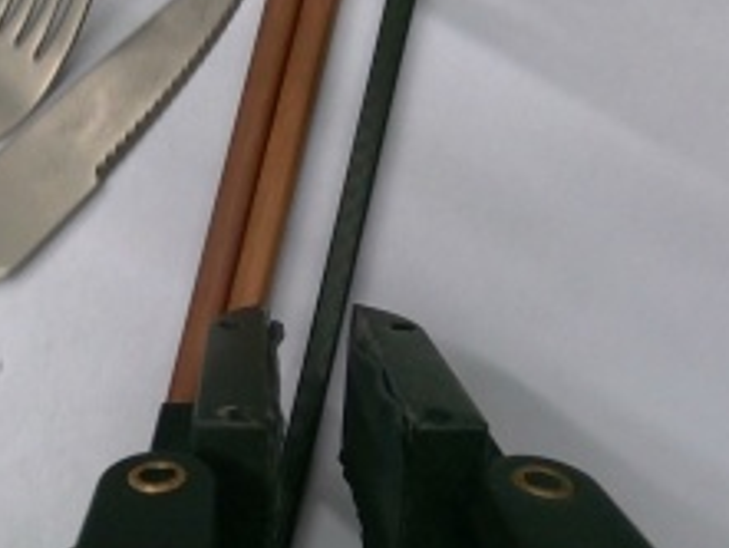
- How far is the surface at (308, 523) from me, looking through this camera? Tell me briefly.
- Maybe 0.116 metres.
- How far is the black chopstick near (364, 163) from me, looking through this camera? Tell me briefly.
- Maybe 0.140 metres.
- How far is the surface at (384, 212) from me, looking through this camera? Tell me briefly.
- Maybe 0.137 metres.
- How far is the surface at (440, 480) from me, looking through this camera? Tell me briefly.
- Maybe 0.072 metres.
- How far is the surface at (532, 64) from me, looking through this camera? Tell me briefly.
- Maybe 0.153 metres.
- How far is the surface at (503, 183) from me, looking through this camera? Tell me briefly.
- Maybe 0.142 metres.
